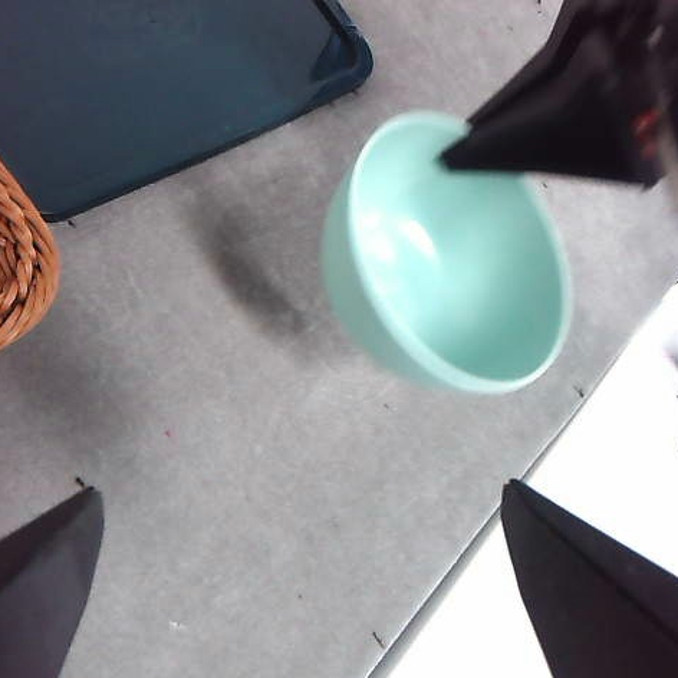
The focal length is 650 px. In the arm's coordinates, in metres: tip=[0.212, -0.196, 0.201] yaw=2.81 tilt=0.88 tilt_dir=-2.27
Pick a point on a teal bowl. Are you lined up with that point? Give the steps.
Teal bowl: pixel (446, 273)
Going straight down, the gripper lands at: (136, 588)
Error right in the image: about 0.137 m
Error up in the image: about 0.158 m
Image right, in the arm's axes = (cos(yaw), sin(yaw)) = (cos(2.81), sin(2.81)) = (-0.946, 0.326)
Image up, in the arm's axes = (-sin(yaw), cos(yaw)) = (-0.326, -0.946)
Move = error right * image right + error up * image up = 0.137 * (-0.946, 0.326) + 0.158 * (-0.326, -0.946) = (-0.181, -0.105) m
Target = tip + move = (0.212, -0.196) + (-0.181, -0.105) = (0.031, -0.301) m
Length of the move = sqrt((-0.181)^2 + (-0.105)^2) = 0.209 m
Lined up (within 0.02 m)? 0.209 >= 0.02, so no
